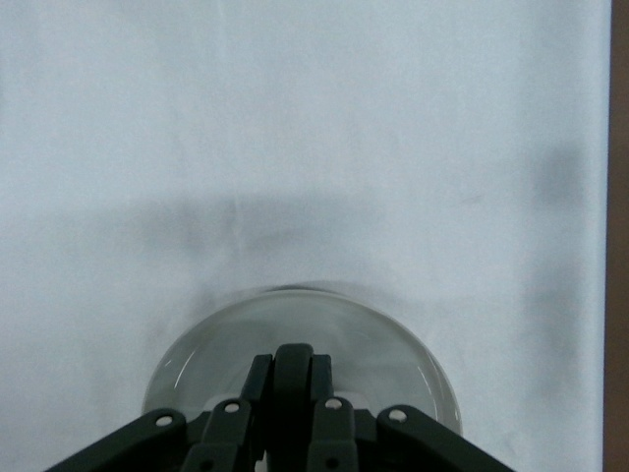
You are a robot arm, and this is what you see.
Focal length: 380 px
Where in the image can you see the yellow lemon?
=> This image doesn't seem to have a yellow lemon in it.
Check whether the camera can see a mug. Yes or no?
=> no
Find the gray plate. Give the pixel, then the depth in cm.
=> [364, 335], 22 cm
